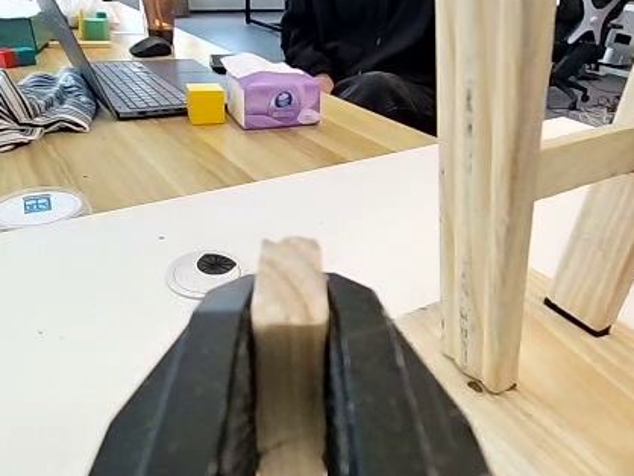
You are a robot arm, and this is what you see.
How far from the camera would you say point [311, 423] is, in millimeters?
81 mm
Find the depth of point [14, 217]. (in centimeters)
37.4 cm
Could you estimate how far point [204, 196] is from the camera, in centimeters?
43.2 cm
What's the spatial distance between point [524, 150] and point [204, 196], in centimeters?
31.6 cm
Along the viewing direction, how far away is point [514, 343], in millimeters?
227 mm
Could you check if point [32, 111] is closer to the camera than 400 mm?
nope
